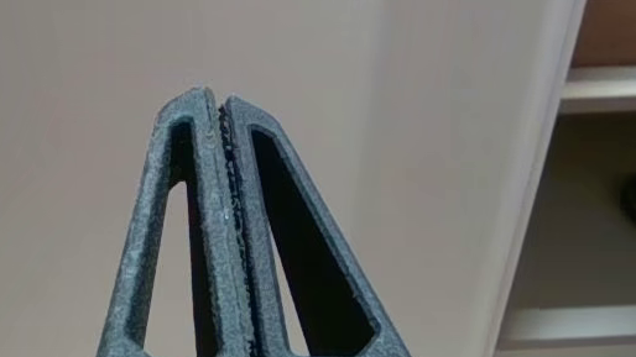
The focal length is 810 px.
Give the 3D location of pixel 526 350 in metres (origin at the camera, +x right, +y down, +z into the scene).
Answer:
(0.251, 0.217, 1.094)

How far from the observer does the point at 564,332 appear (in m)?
1.104

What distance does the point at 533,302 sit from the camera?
1.139 meters

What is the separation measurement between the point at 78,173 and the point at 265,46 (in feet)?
0.562

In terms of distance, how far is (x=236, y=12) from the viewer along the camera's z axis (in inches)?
20.70

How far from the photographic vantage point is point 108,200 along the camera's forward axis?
0.599 meters

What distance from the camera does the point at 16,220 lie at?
60.0 centimetres

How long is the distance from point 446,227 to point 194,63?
0.238 m

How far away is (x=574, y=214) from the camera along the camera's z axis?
1.281 meters

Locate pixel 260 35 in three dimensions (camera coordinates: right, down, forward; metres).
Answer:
(-0.041, -0.095, 0.537)

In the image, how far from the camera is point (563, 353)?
1111mm

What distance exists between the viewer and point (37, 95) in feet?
1.771

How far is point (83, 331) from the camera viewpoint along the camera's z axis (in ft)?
2.201

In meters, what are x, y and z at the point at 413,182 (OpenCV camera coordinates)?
(0.066, 0.003, 0.621)
